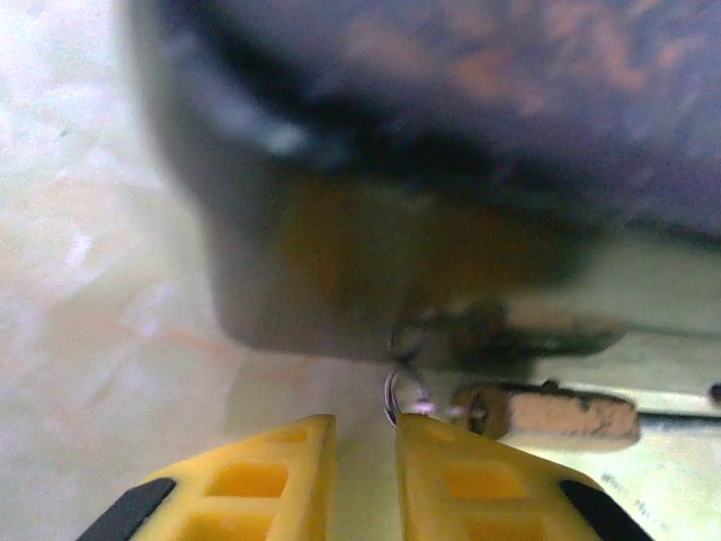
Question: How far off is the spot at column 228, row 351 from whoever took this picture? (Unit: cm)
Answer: 9.6

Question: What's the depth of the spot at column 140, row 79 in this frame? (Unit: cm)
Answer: 10.9

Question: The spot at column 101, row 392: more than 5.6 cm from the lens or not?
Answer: yes

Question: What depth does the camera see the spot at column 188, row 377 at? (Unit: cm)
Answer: 9.2

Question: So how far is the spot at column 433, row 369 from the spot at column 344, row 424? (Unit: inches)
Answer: 1.0

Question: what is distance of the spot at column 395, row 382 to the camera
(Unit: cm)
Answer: 10.2

